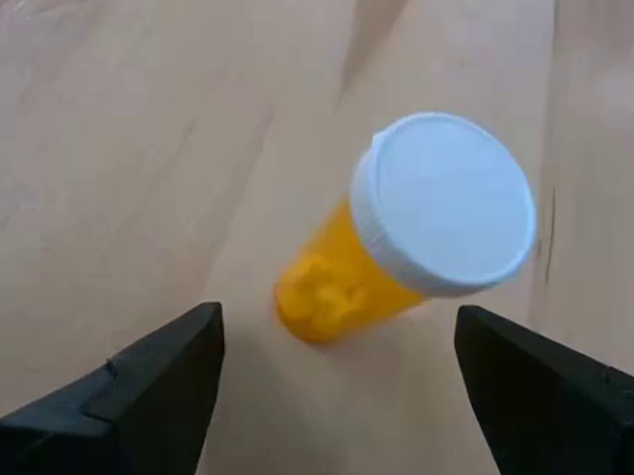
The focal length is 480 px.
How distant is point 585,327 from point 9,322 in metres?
0.161

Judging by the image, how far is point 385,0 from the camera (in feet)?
0.577

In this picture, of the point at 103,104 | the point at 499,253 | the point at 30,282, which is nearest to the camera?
the point at 499,253

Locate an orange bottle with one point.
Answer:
(398, 256)

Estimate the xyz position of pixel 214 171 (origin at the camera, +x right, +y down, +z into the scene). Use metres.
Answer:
(-0.028, -0.018, 0.129)

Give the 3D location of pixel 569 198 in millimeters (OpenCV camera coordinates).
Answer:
(89, -14, 172)

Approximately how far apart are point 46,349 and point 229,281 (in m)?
0.043

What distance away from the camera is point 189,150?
129mm

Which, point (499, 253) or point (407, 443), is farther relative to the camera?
point (407, 443)

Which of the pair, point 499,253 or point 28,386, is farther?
point 28,386

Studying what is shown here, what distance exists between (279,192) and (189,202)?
0.025 metres

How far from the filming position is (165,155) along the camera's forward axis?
12.6 cm

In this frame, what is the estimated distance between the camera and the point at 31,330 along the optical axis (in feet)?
0.334

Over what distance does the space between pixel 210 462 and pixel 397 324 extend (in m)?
0.059

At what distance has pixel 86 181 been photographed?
11.7cm

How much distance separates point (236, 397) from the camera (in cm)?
11.1

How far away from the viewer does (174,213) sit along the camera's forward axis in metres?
0.122

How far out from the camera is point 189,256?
119 millimetres
